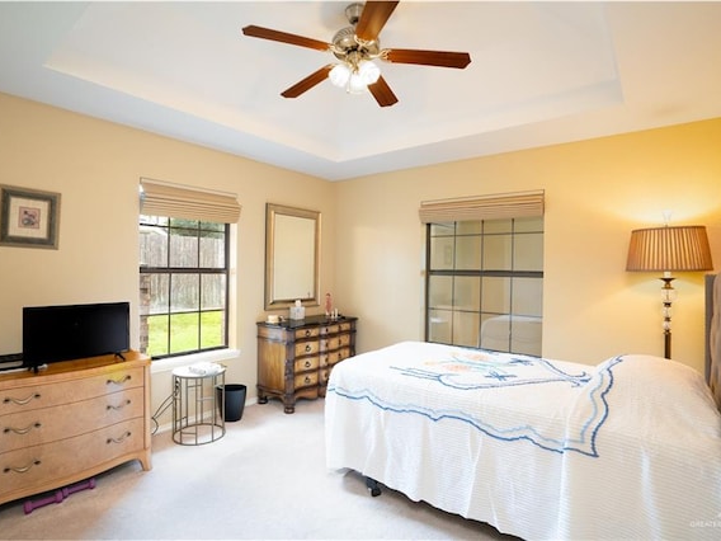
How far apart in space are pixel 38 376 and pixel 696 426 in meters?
3.25

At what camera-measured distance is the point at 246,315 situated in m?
4.03

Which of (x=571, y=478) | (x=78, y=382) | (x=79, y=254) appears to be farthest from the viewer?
(x=79, y=254)

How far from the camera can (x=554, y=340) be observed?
3469 mm

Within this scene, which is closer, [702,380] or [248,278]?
[702,380]

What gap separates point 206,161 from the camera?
3660 mm

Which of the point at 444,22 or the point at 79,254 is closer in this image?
the point at 444,22

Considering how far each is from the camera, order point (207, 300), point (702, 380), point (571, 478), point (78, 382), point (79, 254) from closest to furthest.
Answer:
1. point (571, 478)
2. point (702, 380)
3. point (78, 382)
4. point (79, 254)
5. point (207, 300)

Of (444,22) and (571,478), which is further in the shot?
(444,22)

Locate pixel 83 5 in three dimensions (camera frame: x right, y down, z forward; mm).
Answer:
(-1241, -1185, 1806)

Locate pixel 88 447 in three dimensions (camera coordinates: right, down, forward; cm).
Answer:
(-168, 109, 248)

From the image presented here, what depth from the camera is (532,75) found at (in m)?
2.78

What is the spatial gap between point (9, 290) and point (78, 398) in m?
0.87

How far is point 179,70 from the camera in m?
2.70

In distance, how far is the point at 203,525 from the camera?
2190 mm

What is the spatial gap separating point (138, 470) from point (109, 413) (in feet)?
1.60

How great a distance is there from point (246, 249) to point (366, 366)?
1974mm

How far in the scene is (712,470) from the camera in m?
1.50

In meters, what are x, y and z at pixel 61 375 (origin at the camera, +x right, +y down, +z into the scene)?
(-1.76, 0.62, 2.38)

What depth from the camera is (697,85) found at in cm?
242

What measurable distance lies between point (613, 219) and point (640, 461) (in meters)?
2.14

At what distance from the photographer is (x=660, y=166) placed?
9.94ft

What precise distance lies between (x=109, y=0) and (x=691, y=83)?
329cm
